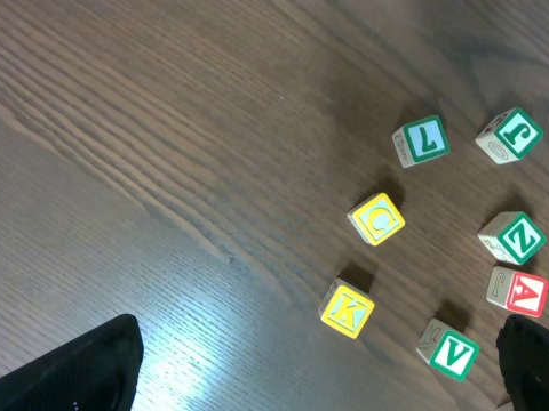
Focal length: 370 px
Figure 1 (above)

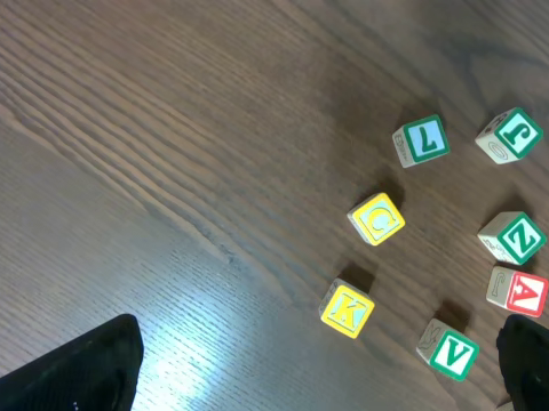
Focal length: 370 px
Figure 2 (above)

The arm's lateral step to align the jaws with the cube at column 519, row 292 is 153 millimetres right.
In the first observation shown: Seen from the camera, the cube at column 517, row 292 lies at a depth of 280 millimetres.
